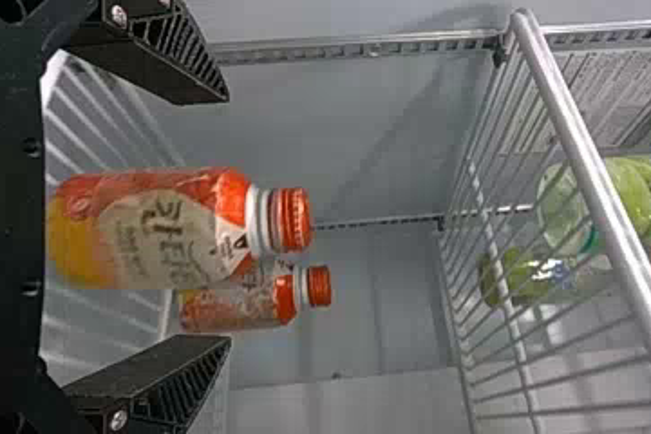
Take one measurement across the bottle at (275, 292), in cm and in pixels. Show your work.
True span ≈ 12.4 cm
Edges: (180, 302), (329, 287)
Span in pixels = sqrt((329 - 180)^2 + (302 - 287)^2) = 150 px
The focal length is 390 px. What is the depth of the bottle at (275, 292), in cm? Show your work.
Depth = focal length * true span / span in pixels = 390 * 12.4 / 150 = 32.2 cm
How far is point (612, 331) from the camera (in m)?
0.504
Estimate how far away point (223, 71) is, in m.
0.292
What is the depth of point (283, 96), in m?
0.322
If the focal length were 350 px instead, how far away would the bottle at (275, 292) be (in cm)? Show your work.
Depth = focal length * true span / span in pixels = 350 * 12.4 / 150 = 28.9 cm
